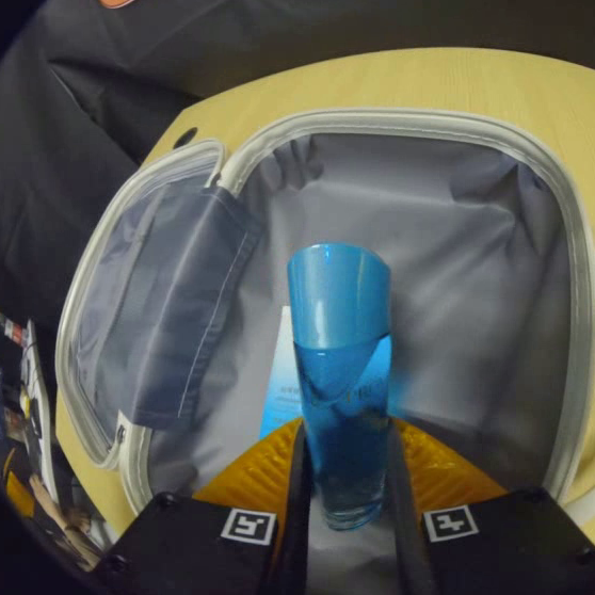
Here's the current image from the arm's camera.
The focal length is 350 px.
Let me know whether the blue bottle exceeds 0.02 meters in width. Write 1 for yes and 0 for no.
1

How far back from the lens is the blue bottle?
0.12 meters.

